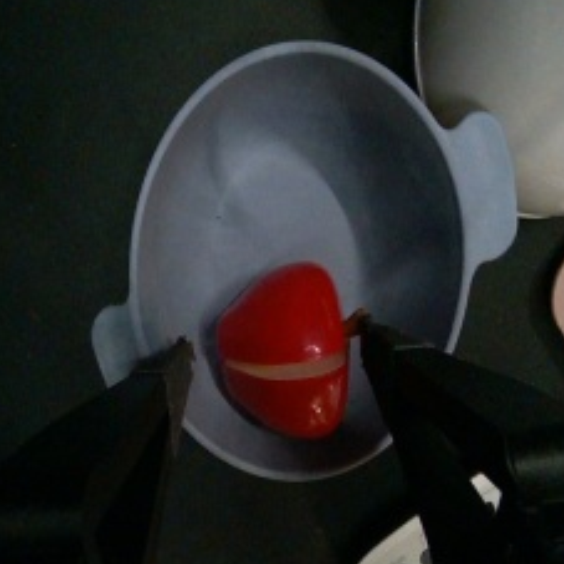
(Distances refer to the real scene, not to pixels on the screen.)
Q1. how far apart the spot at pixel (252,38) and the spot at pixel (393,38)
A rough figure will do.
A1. I get 6 centimeters.

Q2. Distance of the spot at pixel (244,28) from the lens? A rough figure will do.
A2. I'd estimate 18 centimeters.

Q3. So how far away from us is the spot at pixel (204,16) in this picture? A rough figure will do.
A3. 17 centimeters or so.

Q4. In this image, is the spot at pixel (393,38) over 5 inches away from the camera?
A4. yep

